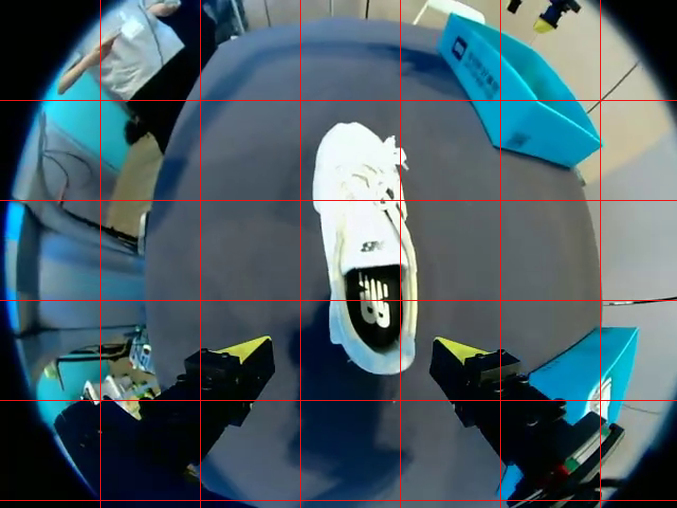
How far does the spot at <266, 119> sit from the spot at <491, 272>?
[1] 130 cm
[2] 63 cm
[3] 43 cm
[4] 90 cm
3
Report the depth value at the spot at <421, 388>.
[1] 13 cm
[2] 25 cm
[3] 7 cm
2
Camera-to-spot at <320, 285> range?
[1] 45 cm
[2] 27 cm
2
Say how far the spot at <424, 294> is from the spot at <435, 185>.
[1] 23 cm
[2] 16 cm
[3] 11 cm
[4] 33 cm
2
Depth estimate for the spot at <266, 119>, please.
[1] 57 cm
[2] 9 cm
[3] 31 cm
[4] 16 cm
3
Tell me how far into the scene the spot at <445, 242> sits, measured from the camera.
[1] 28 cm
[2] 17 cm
1
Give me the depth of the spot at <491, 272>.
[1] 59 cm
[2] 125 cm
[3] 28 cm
3
